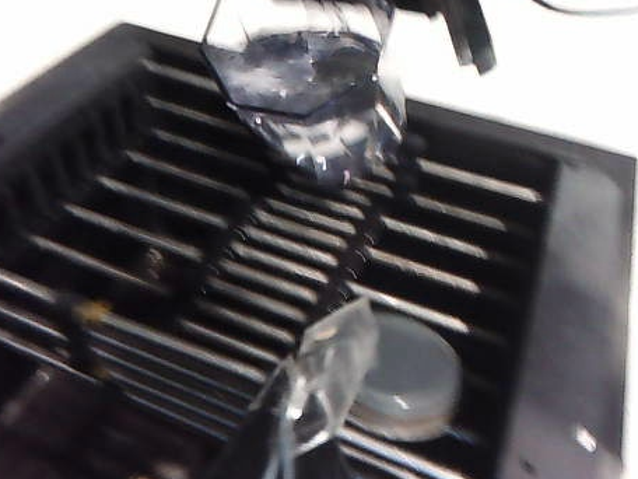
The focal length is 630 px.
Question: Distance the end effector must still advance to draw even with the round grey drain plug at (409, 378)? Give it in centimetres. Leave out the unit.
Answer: 16.4

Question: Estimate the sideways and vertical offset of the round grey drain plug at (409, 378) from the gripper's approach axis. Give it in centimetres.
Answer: right: 3.7, down: 18.3

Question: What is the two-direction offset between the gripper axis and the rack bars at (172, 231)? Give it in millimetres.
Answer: left: 115, down: 180

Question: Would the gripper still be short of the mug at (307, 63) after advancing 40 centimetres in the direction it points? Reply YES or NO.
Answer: NO

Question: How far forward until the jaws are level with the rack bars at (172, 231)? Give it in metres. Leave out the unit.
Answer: 0.285

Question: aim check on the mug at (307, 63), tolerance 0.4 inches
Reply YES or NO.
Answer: NO

